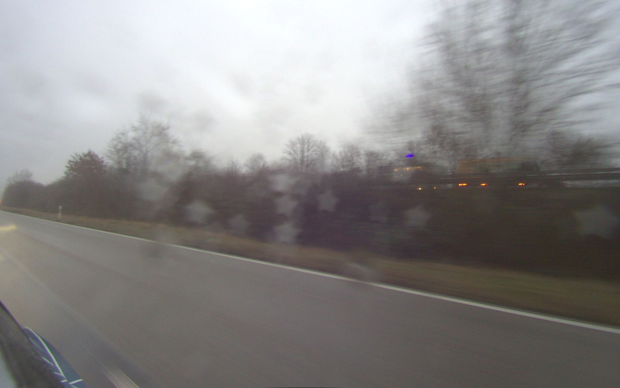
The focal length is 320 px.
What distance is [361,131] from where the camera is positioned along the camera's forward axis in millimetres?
12572

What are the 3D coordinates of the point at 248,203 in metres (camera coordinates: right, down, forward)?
(-2.74, 0.49, 15.62)

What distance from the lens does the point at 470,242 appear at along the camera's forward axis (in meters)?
9.03

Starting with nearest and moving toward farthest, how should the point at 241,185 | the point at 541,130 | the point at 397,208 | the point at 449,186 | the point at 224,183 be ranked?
the point at 541,130 → the point at 449,186 → the point at 397,208 → the point at 241,185 → the point at 224,183

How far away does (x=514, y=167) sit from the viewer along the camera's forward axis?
34.7 ft

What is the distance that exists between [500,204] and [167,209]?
18.6 m

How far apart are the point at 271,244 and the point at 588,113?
11.5 metres

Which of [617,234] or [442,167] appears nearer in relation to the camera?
[617,234]

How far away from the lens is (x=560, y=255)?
296 inches

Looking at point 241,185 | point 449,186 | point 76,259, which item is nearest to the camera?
point 76,259

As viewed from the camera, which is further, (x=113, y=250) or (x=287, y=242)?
(x=287, y=242)

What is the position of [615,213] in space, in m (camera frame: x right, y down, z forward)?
(7.22, 0.46, 7.48)

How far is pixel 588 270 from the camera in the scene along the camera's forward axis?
7.18 metres

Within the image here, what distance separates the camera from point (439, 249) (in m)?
9.57

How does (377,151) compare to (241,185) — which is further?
(241,185)

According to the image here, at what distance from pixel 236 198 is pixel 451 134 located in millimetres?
10117

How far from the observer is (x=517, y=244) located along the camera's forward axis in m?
8.25

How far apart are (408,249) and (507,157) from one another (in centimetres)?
417

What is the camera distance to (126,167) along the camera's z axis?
2903 cm

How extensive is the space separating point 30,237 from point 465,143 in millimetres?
17046

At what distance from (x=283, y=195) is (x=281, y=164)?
4013 mm

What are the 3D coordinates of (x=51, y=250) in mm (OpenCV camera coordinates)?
(-7652, 1674, 9726)

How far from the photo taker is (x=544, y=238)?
25.7 feet
